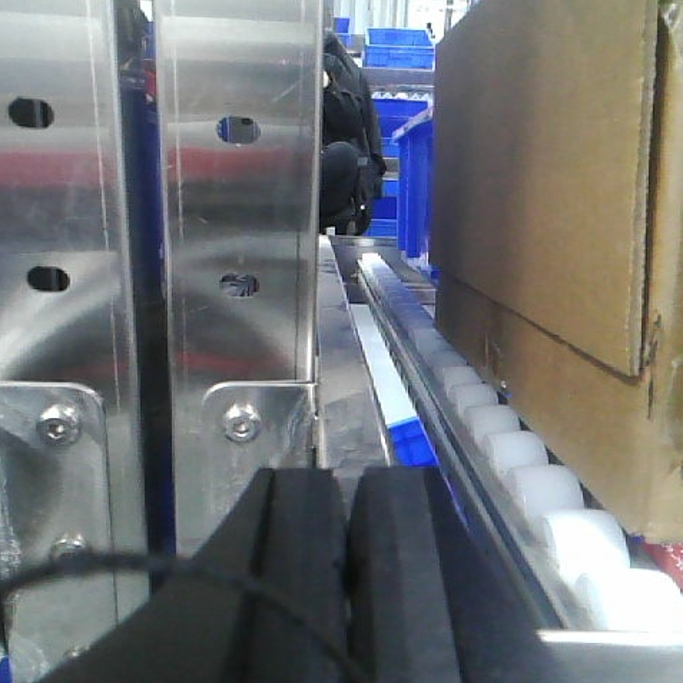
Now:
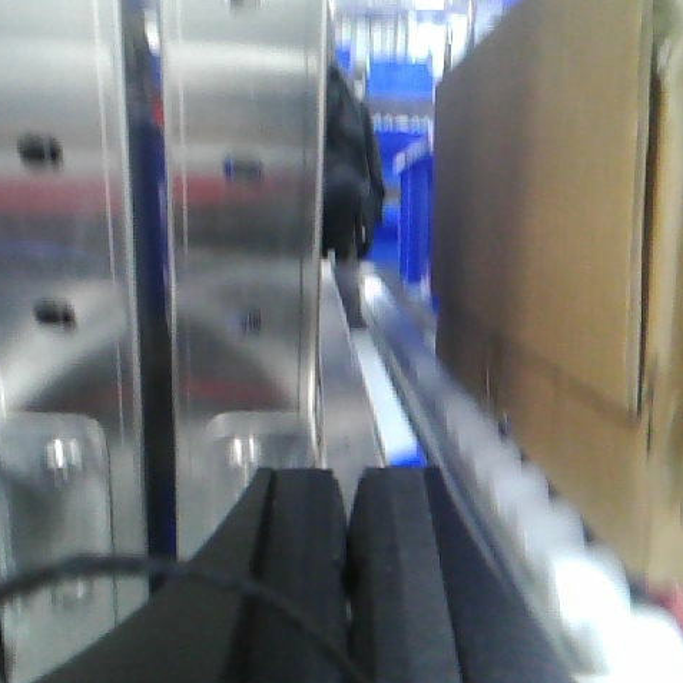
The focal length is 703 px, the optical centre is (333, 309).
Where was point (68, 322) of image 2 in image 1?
[61, 288]
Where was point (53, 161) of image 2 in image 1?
[45, 127]
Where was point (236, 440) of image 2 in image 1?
[234, 407]
